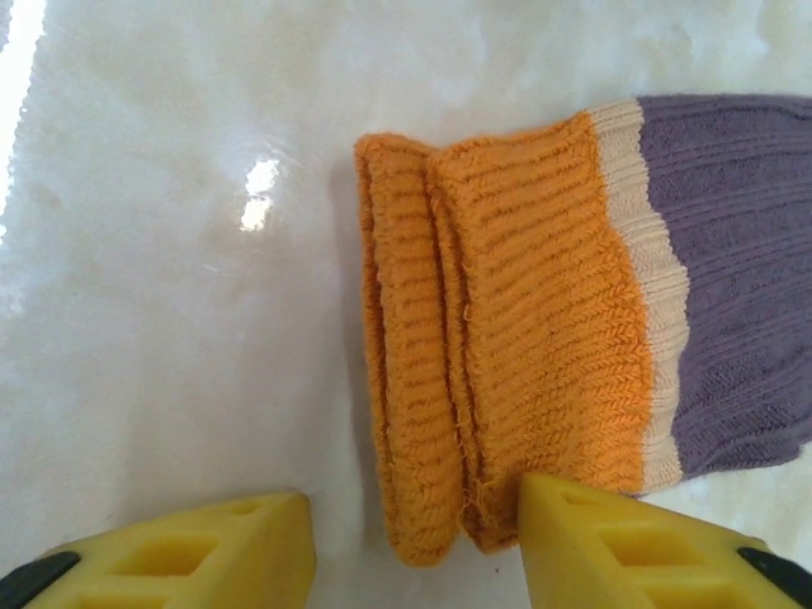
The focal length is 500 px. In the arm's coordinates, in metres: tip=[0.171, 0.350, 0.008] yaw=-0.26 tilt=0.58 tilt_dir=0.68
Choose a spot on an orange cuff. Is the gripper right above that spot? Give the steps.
Orange cuff: at (508, 319)
Where the gripper would land: (409, 498)
Offset right in the picture ≈ 0.014 m
Offset up in the picture ≈ 0.034 m
Picture right, in the arm's axes = (cos(yaw), sin(yaw)) = (cos(-0.26), sin(-0.26)) = (0.966, -0.257)
Picture up, in the arm's axes = (-sin(yaw), cos(yaw)) = (0.257, 0.966)
Move = offset right × picture right + offset up × picture up = 0.014 × (0.966, -0.257) + 0.034 × (0.257, 0.966) = (0.022, 0.029) m
Target = tip + move = (0.171, 0.350) + (0.022, 0.029) = (0.193, 0.379) m
Distance to move = √(0.022² + 0.029²) = 0.036 m
Lined up (within 0.02 m)? 0.036 ≥ 0.02, so no
